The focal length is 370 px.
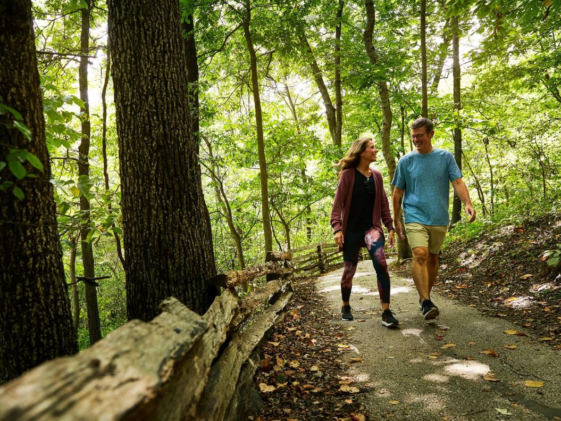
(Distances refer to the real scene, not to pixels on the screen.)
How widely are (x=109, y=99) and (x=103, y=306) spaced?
11.3m

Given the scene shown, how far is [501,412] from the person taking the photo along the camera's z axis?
7.63 feet

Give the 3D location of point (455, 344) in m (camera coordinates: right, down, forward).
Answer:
(1.71, 1.30, 3.56)

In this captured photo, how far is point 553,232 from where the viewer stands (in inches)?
226

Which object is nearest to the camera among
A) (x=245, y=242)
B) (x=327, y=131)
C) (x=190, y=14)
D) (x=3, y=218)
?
(x=3, y=218)

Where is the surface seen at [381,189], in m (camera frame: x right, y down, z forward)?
(1.33, -0.27, 4.80)

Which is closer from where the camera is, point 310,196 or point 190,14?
point 190,14

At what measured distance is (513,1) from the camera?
5.31 metres

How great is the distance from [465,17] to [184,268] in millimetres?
10841

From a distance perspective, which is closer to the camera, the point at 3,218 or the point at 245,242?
the point at 3,218

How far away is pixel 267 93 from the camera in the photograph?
15078 mm

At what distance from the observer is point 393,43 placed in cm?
1231

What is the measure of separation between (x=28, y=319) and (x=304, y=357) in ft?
8.05

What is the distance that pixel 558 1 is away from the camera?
14.9ft

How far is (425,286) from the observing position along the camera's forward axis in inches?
169

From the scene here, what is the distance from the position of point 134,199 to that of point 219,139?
784 centimetres

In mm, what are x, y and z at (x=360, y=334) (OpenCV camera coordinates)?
(945, 1466, 4336)

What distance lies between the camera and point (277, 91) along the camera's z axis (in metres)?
13.2

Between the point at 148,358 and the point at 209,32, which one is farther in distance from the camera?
the point at 209,32

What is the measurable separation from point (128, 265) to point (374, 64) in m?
7.38

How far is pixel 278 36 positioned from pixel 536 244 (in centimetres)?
639

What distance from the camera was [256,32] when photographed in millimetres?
8164

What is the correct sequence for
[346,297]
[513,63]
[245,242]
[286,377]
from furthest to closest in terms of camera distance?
[245,242]
[513,63]
[346,297]
[286,377]
